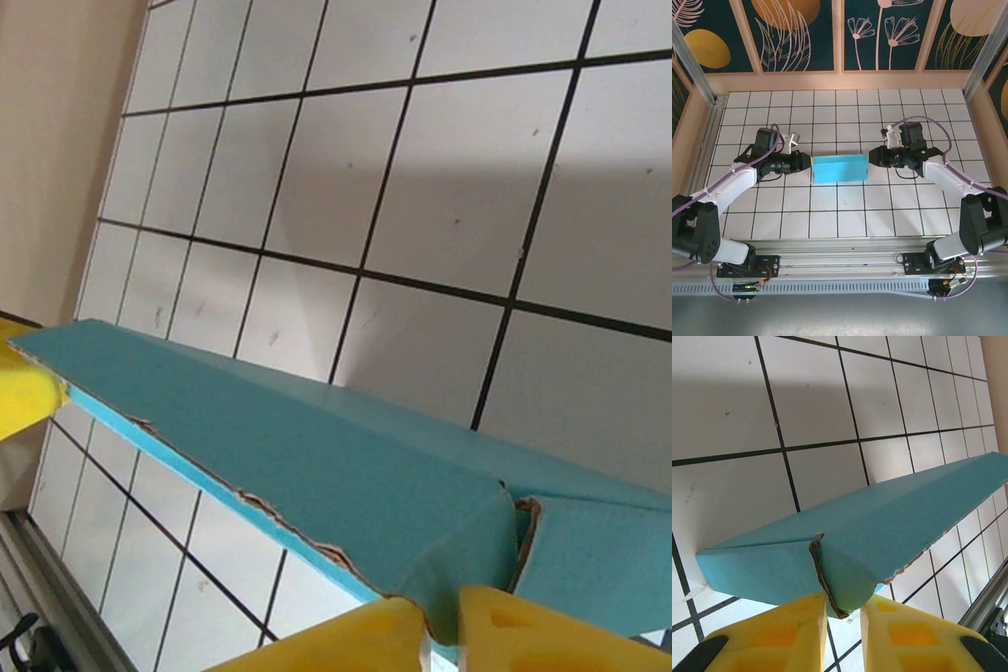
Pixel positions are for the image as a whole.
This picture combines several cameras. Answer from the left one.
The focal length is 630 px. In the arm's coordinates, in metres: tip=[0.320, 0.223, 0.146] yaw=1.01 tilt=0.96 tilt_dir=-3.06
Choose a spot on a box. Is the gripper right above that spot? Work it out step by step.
Box: at (206, 463)
Spot straight below the gripper: (627, 596)
Offset right in the image ≈ -0.043 m
Offset up in the image ≈ 0.026 m
Image right, in the arm's axes = (cos(yaw), sin(yaw)) = (cos(1.01), sin(1.01)) = (0.532, 0.847)
Image up, in the arm's axes = (-sin(yaw), cos(yaw)) = (-0.847, 0.532)
Move = offset right × image right + offset up × image up = -0.043 × (0.532, 0.847) + 0.026 × (-0.847, 0.532) = (-0.045, -0.023) m
Goal = tip + move = (0.320, 0.223) + (-0.045, -0.023) = (0.275, 0.200) m
Distance to move = √((-0.045)² + (-0.023)²) = 0.051 m
Lined up (within 0.02 m)? 0.051 ≥ 0.02, so no
